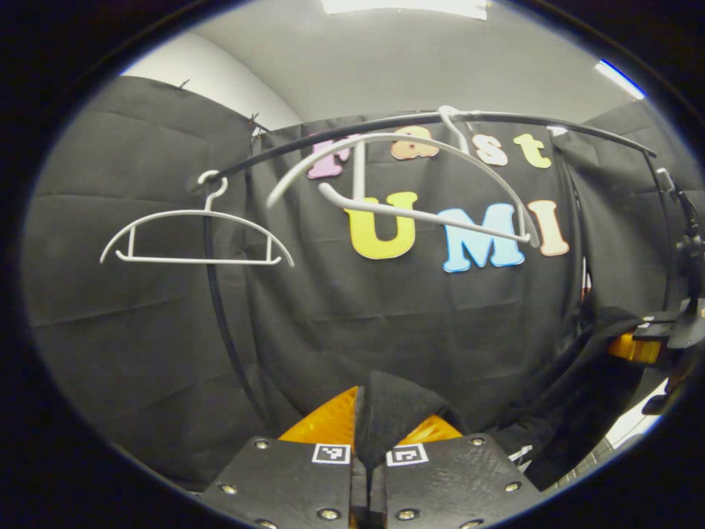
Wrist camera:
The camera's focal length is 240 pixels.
whether the spot at column 215, row 391 is farther from the viewer than the spot at column 388, row 113 -> no
How far apart are the spot at column 374, row 364 and the spot at column 290, row 303 in real space, point to point? -> About 0.481 metres.
quick q: the spot at column 374, row 364 farther from cam than the spot at column 444, row 112? -> yes
Estimate the real-world distance between the spot at column 215, row 391 and the spot at column 444, row 112. -> They're about 1.192 metres apart.
The spot at column 388, row 113 is how far from the spot at column 440, row 346? -> ~1.410 metres
is the spot at column 290, row 303 further away than 1.7 metres from cam -> no
How far back from the lens is the spot at column 440, row 346? -> Estimated at 0.869 metres.
